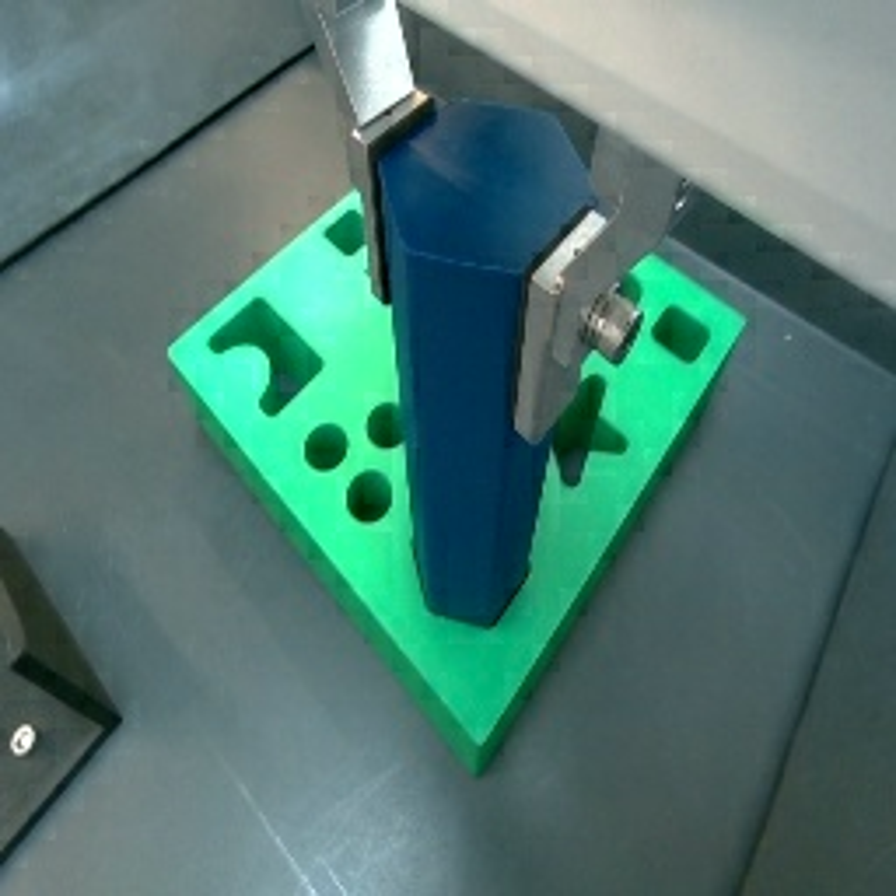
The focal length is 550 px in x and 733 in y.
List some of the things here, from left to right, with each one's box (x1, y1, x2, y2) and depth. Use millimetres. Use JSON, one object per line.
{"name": "black plastic part", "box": [0, 528, 119, 861], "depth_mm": 213}
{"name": "green block with holes", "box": [168, 196, 742, 774], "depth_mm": 329}

